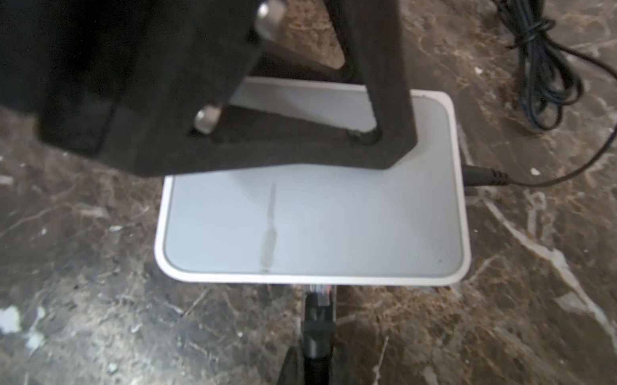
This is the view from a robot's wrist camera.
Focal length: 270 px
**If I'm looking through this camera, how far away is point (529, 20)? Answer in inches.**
5.2 in

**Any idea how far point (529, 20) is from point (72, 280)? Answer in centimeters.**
22.8 cm

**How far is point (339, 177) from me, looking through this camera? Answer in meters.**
0.092 m

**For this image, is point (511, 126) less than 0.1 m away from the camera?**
no

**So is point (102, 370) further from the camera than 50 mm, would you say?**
yes

